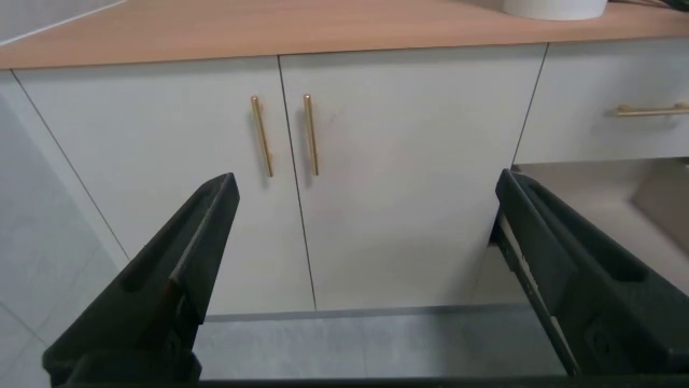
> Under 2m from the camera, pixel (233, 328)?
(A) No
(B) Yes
B
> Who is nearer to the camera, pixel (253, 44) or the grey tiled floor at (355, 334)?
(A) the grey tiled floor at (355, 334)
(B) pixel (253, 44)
B
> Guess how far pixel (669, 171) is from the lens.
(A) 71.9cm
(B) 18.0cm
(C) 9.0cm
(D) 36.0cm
A
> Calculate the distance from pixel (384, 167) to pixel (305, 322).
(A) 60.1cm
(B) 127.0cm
A
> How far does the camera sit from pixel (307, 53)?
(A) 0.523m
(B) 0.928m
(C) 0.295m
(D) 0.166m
A
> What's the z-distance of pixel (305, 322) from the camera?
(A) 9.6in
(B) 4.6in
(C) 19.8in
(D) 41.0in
D
